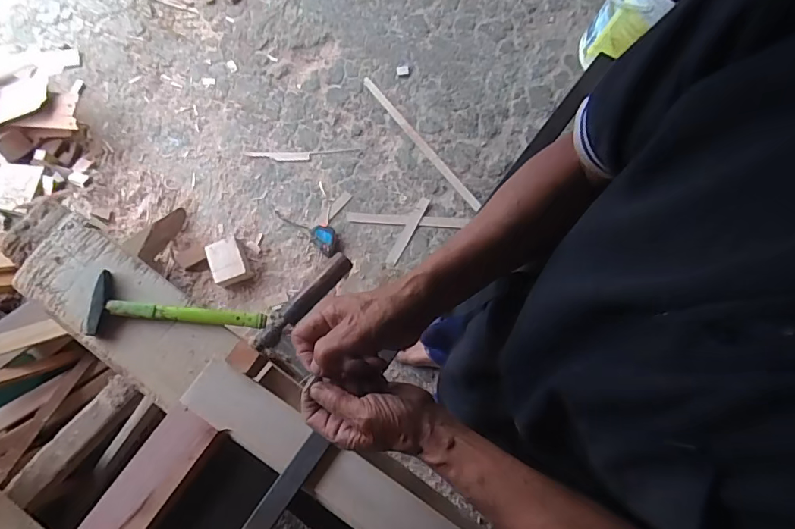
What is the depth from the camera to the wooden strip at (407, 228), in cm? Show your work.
Opposite edges: (425, 197), (388, 267)
True size across the view ≈ 24.2 cm
Apparent size = √((425 - 388)² + (267 - 197)²) = 79 px
Focal length ≈ 470 px
Depth = focal length · true size / apparent size = 470 · 24.2 / 79 = 144.0 cm
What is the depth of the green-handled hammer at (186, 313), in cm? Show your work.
Opposite edges: (95, 282), (263, 328)
True size across the view ≈ 24.4 cm
Apparent size = √((263 - 95)² + (328 - 282)²) = 174 px
Depth = focal length · true size / apparent size = 470 · 24.4 / 174 = 65.9 cm
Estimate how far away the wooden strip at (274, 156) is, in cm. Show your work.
Opposite edges: (246, 157), (311, 157)
True size across the view ≈ 20.5 cm
Apparent size = 311 - 246 = 65 px
Depth = focal length · true size / apparent size = 470 · 20.5 / 65 = 148.2 cm
